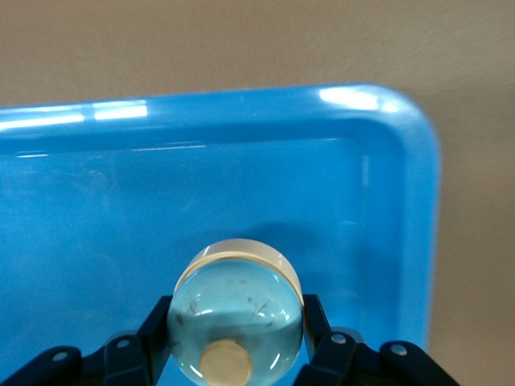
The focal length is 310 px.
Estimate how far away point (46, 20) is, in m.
0.162
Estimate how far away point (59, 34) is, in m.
0.163
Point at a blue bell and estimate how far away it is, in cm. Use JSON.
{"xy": [237, 310], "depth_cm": 11.6}
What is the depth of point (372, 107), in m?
0.129
